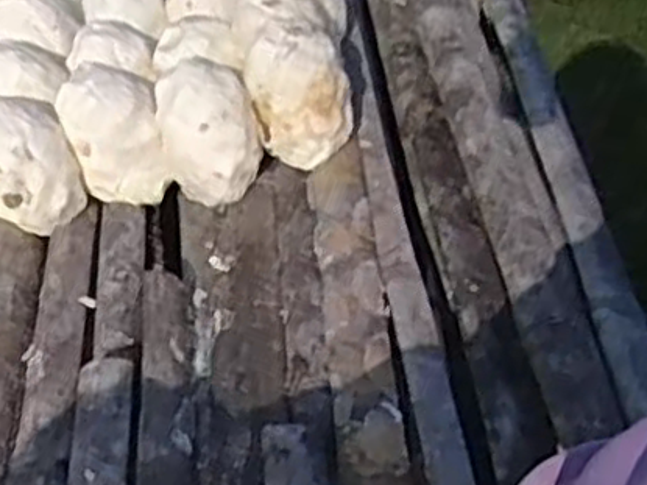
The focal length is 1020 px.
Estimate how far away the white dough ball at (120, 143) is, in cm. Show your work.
Opposite edges: (96, 64), (126, 204)
Real size ~ 11.9 cm
Apparent size = sqrt((126 - 96)**2 + (204 - 64)**2) = 143 px
Distance from the camera = focal length * real size / apparent size = 1020 * 11.9 / 143 = 84.9 cm
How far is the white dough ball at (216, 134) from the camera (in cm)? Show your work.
Opposite edges: (191, 59), (229, 204)
Real size ~ 12.4 cm
Apparent size = sqrt((229 - 191)**2 + (204 - 59)**2) = 150 px
Distance from the camera = focal length * real size / apparent size = 1020 * 12.4 / 150 = 84.3 cm
